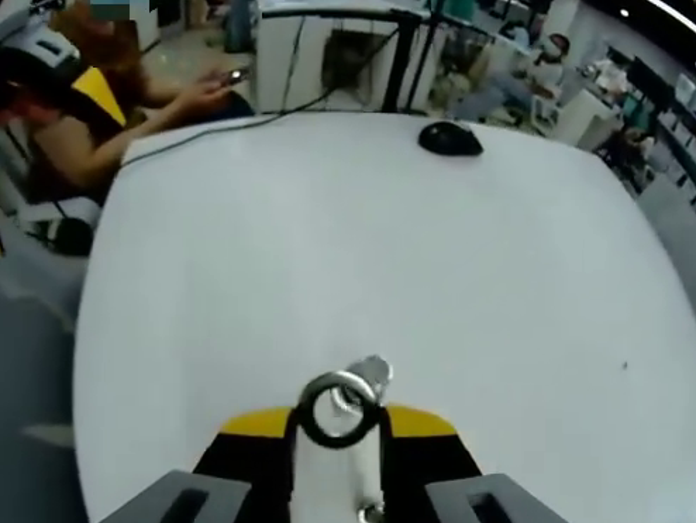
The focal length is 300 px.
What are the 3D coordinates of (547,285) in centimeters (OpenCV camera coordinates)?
(23.6, 2.5, 29.6)

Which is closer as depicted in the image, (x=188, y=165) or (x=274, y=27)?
(x=188, y=165)

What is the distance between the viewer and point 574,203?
426mm

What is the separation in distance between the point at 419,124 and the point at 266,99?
1818 millimetres

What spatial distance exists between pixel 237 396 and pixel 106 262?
19.1 centimetres

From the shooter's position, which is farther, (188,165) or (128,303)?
(188,165)

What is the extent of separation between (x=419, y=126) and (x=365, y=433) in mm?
457

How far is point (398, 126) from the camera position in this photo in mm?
433

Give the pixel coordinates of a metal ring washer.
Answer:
(333,410)

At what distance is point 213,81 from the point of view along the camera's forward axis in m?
0.50

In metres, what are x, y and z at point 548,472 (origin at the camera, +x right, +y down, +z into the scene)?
(0.188, 0.187, 0.173)

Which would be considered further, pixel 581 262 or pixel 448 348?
pixel 581 262

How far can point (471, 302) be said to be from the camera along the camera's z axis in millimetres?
265

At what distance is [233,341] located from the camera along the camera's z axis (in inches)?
8.26

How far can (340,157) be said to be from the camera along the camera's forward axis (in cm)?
35.9

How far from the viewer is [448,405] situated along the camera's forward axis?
20.6 cm

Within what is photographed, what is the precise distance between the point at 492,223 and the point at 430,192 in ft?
0.28

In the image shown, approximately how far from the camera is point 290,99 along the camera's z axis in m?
1.83
